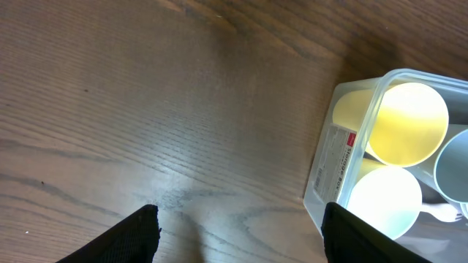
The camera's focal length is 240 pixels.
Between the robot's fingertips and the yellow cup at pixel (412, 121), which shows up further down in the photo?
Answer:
In the photo, the robot's fingertips appear further down.
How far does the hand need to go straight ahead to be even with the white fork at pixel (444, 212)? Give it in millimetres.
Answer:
That'd be 168 mm.
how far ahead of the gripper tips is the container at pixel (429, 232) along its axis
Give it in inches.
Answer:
Approx. 6.7 in.
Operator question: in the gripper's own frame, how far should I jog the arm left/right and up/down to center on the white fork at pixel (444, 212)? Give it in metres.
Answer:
Move the gripper 0.282 m right and 0.165 m down.
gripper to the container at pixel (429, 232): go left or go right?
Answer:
Confirmed: right.
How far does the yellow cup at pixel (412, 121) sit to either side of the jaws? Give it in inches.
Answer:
Something like 6.8 in right.
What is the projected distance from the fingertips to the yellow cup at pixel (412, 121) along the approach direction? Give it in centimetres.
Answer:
14.0 cm or so.
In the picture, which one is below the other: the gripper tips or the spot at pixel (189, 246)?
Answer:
In the picture, the spot at pixel (189, 246) is below the gripper tips.
